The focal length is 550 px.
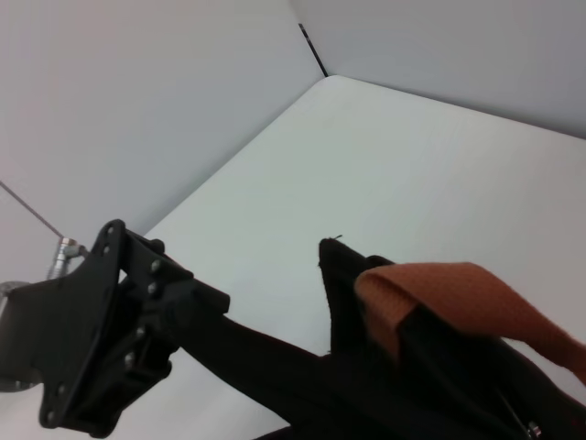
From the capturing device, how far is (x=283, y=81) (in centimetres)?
78.2

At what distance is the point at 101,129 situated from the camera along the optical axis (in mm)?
668

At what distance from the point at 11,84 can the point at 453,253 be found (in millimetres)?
490

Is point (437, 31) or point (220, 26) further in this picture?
point (220, 26)

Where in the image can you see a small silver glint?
[531, 427]

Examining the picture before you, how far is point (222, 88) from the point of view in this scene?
0.734 meters

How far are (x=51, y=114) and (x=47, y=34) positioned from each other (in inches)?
3.39

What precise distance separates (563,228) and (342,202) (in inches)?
8.51

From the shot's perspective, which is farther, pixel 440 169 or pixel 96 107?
pixel 96 107

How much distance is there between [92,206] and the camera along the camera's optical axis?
699 mm

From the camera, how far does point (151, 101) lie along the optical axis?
68.8 cm

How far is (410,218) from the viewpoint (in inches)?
20.35

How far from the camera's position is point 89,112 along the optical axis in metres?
0.654

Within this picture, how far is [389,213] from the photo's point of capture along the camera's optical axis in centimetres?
53.5

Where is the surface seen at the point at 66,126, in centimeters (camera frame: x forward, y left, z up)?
(64.6, 26.9, 11.0)

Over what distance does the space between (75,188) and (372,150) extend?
0.361 metres

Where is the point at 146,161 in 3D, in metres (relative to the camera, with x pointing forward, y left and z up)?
(0.714, 0.196, 0.076)

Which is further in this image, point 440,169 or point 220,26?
point 220,26
